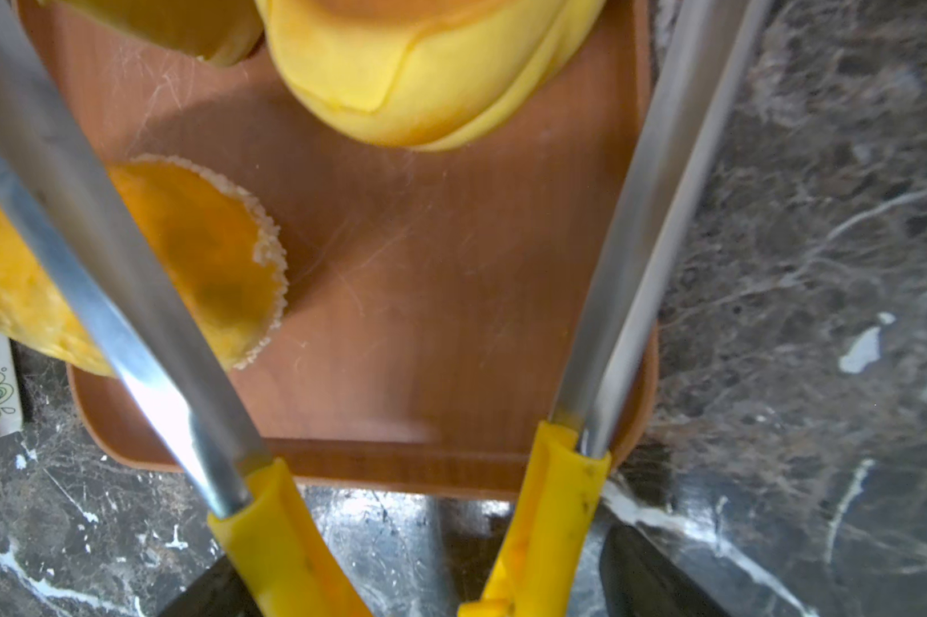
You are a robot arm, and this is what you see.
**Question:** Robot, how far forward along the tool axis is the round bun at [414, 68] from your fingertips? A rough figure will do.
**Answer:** It's 2 centimetres.

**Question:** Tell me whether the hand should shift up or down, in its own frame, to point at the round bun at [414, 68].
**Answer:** It's up.

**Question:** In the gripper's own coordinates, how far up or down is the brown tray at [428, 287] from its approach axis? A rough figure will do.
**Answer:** Move 4 centimetres up.

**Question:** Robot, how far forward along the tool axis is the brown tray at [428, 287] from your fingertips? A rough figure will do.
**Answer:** It's 5 centimetres.

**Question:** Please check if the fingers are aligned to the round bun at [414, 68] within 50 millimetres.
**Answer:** no

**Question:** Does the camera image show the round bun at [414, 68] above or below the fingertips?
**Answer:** The round bun at [414, 68] appears above the fingertips in the camera image.

